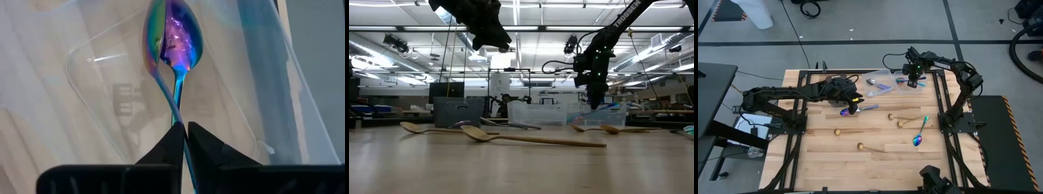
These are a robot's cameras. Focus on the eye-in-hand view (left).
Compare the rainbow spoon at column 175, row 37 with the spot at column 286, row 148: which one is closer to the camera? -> rainbow spoon at column 175, row 37
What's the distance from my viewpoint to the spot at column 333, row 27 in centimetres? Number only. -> 15.9
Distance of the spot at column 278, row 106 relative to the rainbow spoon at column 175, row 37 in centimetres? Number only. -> 12.6
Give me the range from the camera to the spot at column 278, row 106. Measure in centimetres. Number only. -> 16.8
